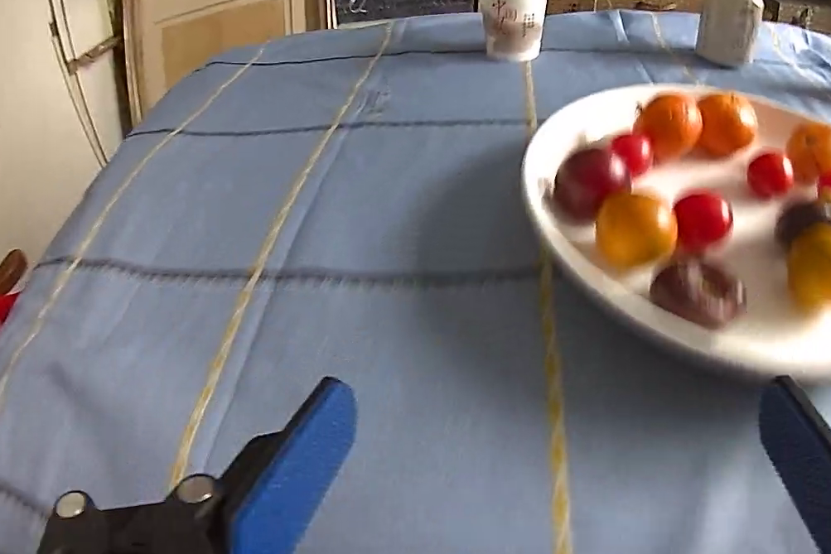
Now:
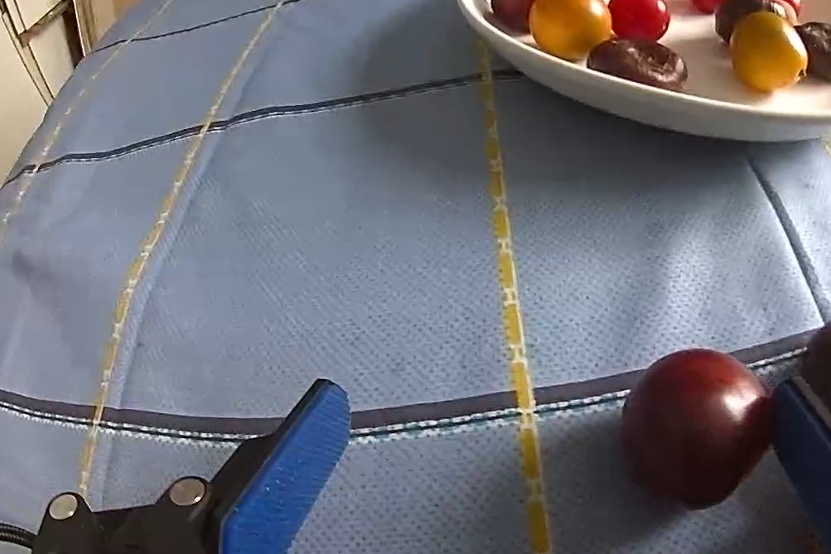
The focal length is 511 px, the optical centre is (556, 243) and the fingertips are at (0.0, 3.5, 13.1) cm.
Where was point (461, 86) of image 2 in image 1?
[520, 284]
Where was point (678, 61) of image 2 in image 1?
[739, 286]
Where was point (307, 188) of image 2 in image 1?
[365, 385]
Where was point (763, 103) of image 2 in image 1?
[813, 328]
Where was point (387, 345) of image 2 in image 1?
out of view
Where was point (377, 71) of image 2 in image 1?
[434, 244]
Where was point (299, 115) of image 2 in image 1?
[354, 289]
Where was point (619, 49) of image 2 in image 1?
[683, 275]
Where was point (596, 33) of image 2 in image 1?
[660, 246]
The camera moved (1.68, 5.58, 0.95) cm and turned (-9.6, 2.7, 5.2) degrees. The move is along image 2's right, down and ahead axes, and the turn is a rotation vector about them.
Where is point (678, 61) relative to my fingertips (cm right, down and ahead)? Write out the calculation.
Same point in image 1: (739, 286)
Lens distortion: too large to triangulate
Estimated depth ≈ 20.1 cm
Right of the camera ≈ 5.2 cm
Down from the camera ≈ -7.7 cm
Offset = (right, down, depth) - fingertips = (5.2, -7.7, 20.1) - (0.0, 3.5, 13.1) = (5.2, -11.2, 7.0) cm
Would closing now pinch that exact spot? no
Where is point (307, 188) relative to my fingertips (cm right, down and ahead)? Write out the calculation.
Same point in image 1: (365, 385)
Lens distortion: too large to triangulate
Estimated depth ≈ 19.2 cm
Right of the camera ≈ -10.2 cm
Down from the camera ≈ -2.3 cm
Offset = (right, down, depth) - fingertips = (-10.2, -2.3, 19.2) - (0.0, 3.5, 13.1) = (-10.2, -5.8, 6.1) cm
Would closing now pinch that exact spot? no
